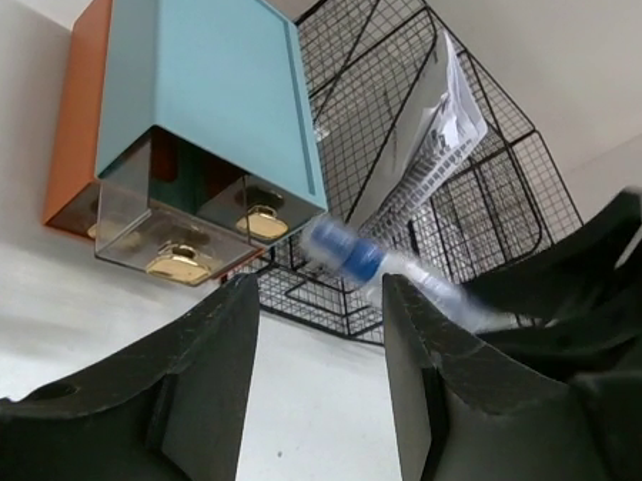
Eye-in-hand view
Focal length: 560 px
### Based on this photo, what's the distance between the point at <440, 174> and the point at <343, 468>, in millimeters? Format: JSON
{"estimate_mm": 304}

### Can you tell if the point at <343, 468> is more than 200 millimeters away from the camera? Format: JSON
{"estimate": true}

### How far is the point at <508, 364> from me, looking through this camera, in millimeters? Format: JSON
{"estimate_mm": 84}

